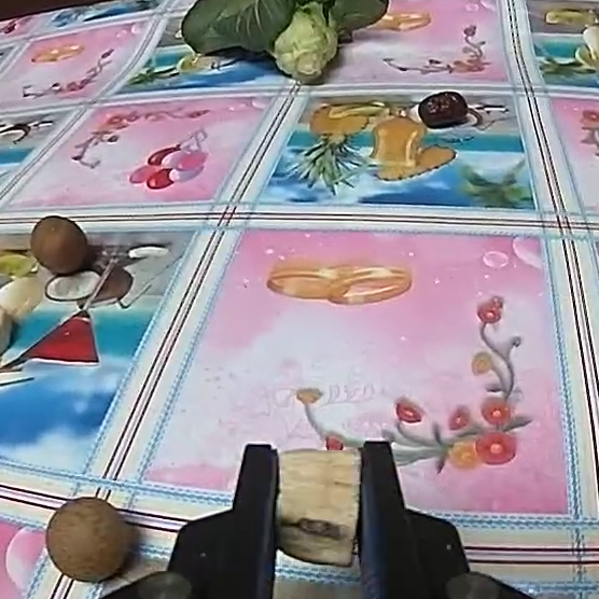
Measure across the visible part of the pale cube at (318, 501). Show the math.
Actual size ≈ 2.1 cm
Endpoints: (318, 449), (318, 565)
Size in pixels = 565 − 449 = 116 px
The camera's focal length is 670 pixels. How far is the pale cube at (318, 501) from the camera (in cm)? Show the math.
Depth = focal length × actual size / size in pixels = 670 × 2.1 / 116 = 12.1 cm
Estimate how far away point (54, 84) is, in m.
0.48
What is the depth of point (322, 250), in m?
0.27
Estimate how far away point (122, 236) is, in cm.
28.8
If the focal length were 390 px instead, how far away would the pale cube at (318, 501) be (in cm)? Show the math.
Depth = focal length × actual size / size in pixels = 390 × 2.1 / 116 = 7.1 cm
